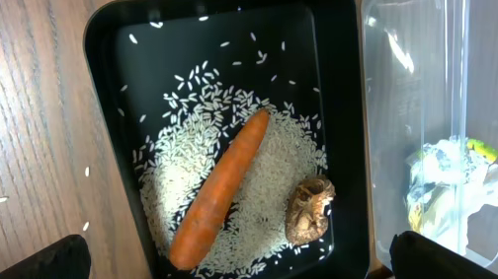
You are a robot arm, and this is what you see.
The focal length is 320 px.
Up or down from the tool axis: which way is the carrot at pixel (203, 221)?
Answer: For pointing at the carrot at pixel (203, 221), the required vertical shift in the gripper's frame is down.
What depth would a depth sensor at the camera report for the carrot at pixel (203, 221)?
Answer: I'd estimate 23.5 cm.
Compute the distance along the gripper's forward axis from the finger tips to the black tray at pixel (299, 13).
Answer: 20.4 cm more.
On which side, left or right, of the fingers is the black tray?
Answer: It's right for the black tray.
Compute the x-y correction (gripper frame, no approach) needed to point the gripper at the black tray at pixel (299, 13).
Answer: It's 4.7 cm to the right and 4.8 cm up in the gripper's frame.
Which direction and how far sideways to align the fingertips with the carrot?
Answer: 2.8 cm to the left, roughly.
